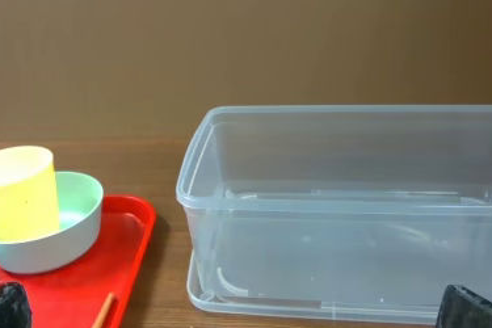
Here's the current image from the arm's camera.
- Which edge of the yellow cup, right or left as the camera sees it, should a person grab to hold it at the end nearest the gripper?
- right
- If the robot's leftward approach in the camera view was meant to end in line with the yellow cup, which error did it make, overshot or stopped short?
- stopped short
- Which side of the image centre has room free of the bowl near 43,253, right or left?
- right
